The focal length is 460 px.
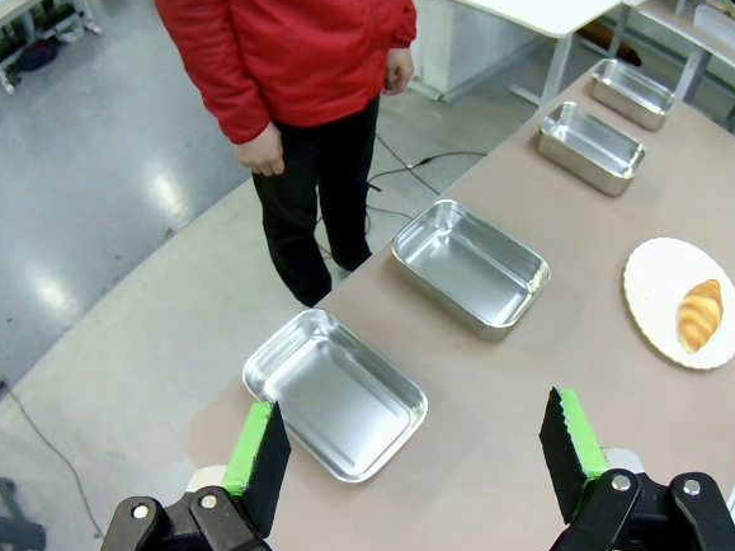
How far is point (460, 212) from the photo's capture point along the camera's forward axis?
0.608 meters

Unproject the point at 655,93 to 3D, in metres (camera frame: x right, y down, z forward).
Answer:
(0.630, -0.406, 0.820)

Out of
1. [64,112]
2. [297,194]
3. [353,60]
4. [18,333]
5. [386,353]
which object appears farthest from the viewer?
[64,112]

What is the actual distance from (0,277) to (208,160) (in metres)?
1.203

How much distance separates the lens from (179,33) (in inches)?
23.64

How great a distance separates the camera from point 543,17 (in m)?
1.079

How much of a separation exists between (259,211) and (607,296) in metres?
1.532

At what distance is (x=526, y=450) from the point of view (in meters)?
0.478

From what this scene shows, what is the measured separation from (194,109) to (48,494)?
6.546ft

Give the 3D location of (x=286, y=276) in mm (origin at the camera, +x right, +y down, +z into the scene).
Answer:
(-247, 1, 1386)

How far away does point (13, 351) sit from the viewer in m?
1.524

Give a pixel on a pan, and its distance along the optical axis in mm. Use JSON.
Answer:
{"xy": [333, 395], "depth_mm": 520}

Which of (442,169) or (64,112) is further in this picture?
(64,112)

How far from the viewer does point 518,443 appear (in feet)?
1.582

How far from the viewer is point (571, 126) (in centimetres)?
76.0

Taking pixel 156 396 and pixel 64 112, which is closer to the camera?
pixel 156 396

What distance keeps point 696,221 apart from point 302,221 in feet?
2.956

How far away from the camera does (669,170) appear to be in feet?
2.392

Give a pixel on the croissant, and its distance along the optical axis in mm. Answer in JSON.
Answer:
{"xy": [701, 315], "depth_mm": 517}
